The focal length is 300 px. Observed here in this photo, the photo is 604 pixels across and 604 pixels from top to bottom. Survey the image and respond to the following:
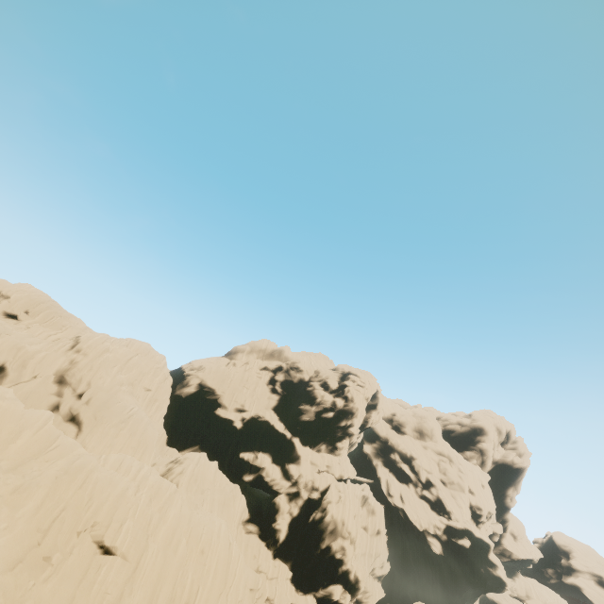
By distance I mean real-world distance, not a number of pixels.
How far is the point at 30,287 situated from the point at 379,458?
73.6 m

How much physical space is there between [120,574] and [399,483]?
56034 millimetres

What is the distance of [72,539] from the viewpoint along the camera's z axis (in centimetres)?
1903

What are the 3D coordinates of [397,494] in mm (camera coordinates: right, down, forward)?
(18506, 37103, 58344)

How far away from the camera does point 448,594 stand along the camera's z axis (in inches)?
1901

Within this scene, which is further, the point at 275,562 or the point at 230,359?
the point at 230,359

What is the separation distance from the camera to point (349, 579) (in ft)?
140

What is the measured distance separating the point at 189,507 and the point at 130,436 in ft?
32.1

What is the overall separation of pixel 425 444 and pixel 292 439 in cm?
3935

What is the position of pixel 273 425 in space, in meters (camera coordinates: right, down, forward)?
(-5.03, 21.51, 52.75)

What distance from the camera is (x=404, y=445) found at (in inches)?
2731

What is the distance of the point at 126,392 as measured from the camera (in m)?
39.9

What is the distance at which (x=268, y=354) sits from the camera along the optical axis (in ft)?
232

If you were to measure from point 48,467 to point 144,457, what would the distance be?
15564 mm

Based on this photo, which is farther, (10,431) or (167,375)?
(167,375)

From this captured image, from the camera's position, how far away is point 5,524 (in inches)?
596

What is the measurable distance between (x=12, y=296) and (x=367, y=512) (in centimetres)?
6258

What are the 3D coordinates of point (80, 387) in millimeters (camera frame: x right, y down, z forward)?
(-24939, 9624, 34031)

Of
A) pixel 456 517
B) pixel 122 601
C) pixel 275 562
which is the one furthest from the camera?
pixel 456 517

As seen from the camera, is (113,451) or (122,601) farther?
(113,451)

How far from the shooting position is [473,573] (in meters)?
48.7

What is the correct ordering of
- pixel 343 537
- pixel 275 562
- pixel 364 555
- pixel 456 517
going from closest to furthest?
pixel 275 562 → pixel 343 537 → pixel 364 555 → pixel 456 517

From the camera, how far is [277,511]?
143 feet
